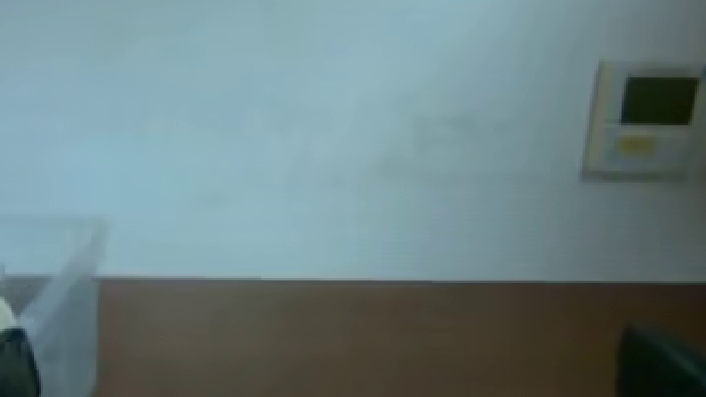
Prompt: Jaw opening for the small control panel in cm? Roughly is fine. (Use null if it's out of view.)
Response: 12

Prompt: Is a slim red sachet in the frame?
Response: No

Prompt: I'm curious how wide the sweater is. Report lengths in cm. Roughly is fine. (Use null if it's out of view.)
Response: null

